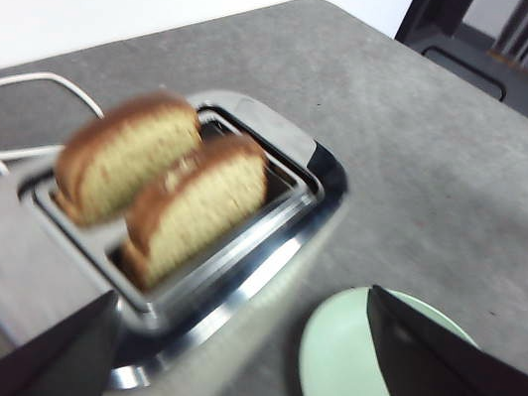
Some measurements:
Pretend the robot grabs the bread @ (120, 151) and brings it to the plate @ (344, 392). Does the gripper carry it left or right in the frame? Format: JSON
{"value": "right"}
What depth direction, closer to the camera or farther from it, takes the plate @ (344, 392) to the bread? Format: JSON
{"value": "closer"}
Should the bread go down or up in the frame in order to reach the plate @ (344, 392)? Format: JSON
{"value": "down"}
